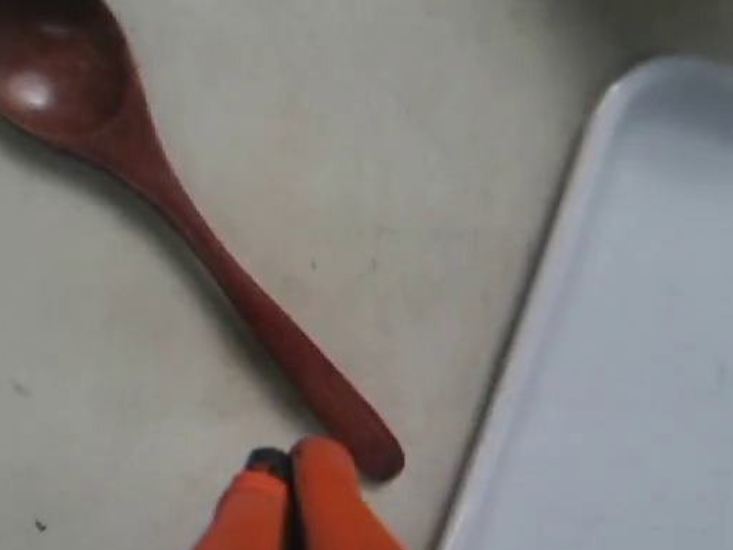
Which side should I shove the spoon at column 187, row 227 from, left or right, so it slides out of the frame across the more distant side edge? left
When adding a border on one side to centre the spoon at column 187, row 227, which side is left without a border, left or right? right
